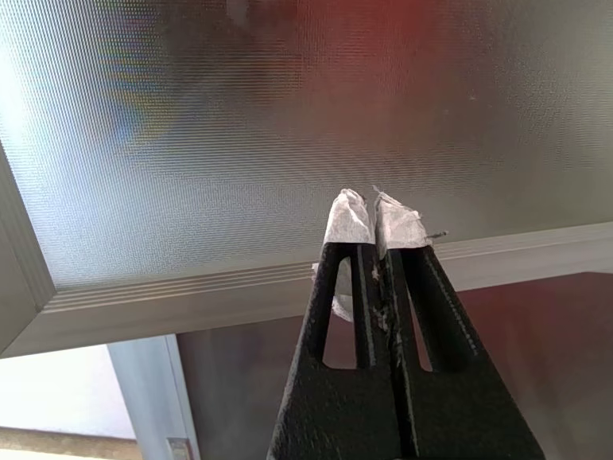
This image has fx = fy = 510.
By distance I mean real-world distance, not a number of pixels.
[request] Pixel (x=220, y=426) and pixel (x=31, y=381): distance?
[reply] 55.7cm
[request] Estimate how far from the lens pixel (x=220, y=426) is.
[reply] 56.9cm
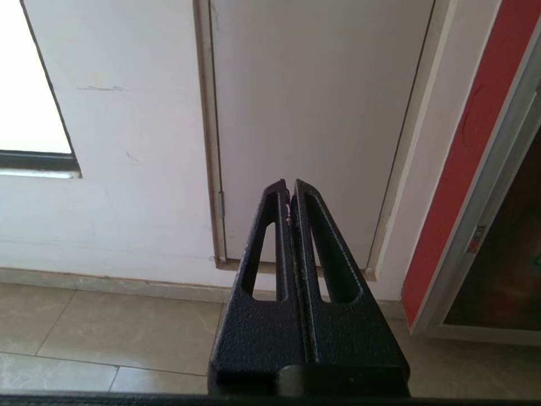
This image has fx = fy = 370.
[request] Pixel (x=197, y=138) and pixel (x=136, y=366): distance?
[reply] 81.9cm
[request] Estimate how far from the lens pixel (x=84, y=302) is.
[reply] 144.6cm
